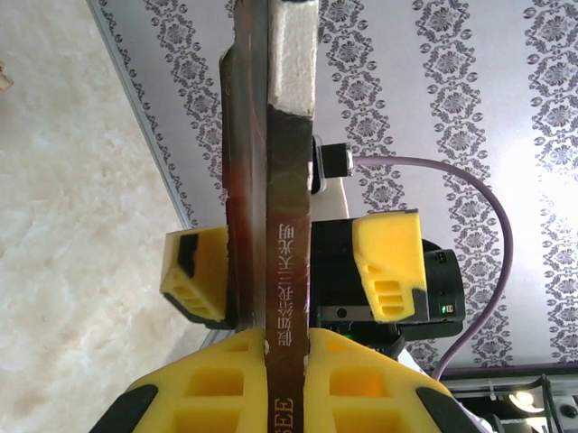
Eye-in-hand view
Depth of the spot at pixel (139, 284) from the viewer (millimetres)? 496 millimetres
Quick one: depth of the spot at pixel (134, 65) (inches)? 24.7 inches
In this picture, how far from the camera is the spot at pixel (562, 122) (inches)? 20.5 inches
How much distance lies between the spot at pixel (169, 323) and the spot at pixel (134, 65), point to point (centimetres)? 45.1 centimetres
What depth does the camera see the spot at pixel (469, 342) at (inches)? 27.4 inches
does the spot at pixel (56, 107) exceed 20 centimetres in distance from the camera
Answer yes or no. yes
